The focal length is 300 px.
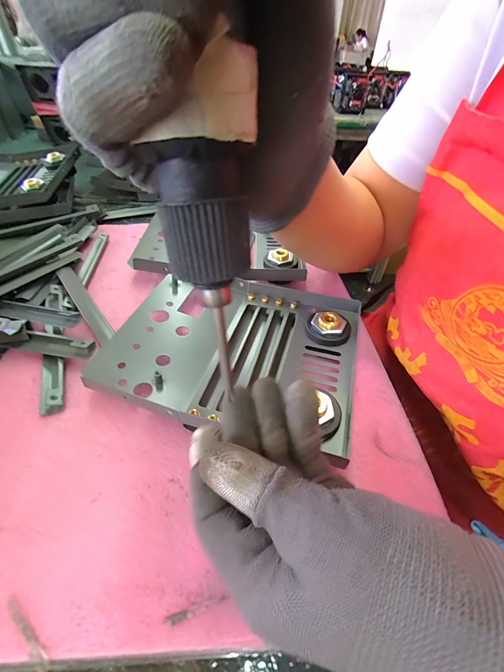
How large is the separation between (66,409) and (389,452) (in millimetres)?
232

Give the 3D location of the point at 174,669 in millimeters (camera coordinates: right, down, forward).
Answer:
(-35, 150, 136)

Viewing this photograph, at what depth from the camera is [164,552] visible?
162 millimetres

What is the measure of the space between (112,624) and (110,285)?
281mm

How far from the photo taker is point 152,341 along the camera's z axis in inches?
9.67

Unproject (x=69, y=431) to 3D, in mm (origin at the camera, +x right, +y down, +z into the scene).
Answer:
(-126, 66, 208)

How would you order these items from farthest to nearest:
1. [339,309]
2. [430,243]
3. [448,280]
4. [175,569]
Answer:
1. [339,309]
2. [430,243]
3. [448,280]
4. [175,569]

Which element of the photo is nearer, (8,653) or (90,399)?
(8,653)

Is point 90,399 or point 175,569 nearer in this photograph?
point 175,569

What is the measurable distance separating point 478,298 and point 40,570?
27.7 cm

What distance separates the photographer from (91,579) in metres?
0.153

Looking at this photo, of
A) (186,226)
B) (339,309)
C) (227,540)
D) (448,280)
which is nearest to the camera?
(186,226)

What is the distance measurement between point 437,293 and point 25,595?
11.20 inches

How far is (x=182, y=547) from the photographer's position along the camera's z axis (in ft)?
0.538

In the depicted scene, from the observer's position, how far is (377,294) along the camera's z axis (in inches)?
17.13

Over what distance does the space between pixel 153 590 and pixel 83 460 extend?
8.8 cm

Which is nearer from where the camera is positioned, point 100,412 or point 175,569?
point 175,569

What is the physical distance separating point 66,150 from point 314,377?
0.545m

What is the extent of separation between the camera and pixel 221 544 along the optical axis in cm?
12.9

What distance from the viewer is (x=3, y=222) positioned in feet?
1.340

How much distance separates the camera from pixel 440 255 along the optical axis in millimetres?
201

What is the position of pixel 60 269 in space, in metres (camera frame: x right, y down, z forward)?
(-0.198, -0.069, 0.313)

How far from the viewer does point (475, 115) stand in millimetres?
175
